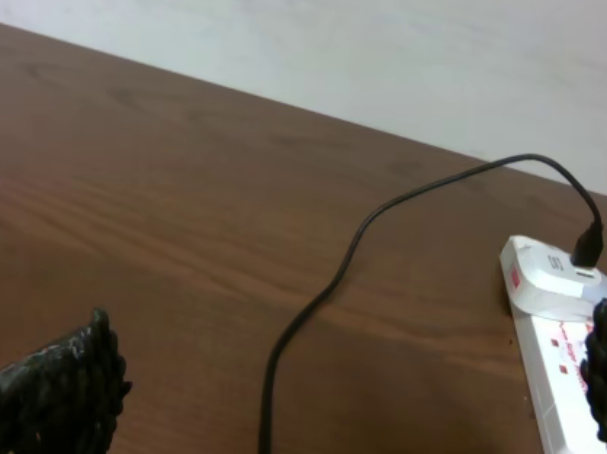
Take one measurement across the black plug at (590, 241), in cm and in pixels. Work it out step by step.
Actual size: about 3.4 cm
Edge pixels: (580, 266), (599, 222)
Size in pixels = sqrt((599 - 580)^2 + (266 - 222)^2) = 48 px
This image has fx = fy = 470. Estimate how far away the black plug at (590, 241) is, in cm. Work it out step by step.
Distance = focal length * actual size / size in pixels = 470 * 3.4 / 48 = 33.3 cm
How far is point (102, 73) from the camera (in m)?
0.573
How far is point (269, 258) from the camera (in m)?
0.358
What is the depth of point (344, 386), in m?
0.278
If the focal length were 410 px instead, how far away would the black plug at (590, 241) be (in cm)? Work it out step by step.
Distance = focal length * actual size / size in pixels = 410 * 3.4 / 48 = 29.0 cm
